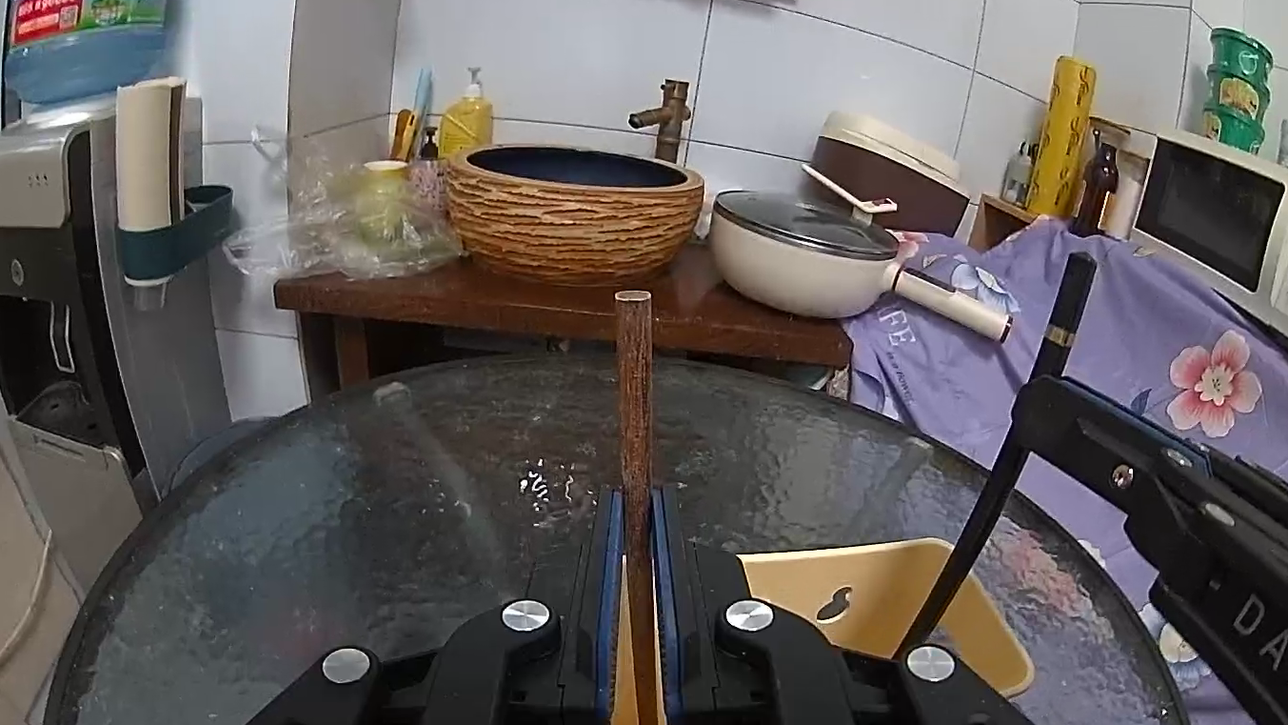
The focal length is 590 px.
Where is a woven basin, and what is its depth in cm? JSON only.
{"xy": [538, 211], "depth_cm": 70.1}
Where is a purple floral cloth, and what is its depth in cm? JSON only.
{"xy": [924, 384], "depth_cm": 74.2}
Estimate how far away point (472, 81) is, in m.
0.96
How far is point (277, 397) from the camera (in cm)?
82.8
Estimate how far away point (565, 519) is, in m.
0.40
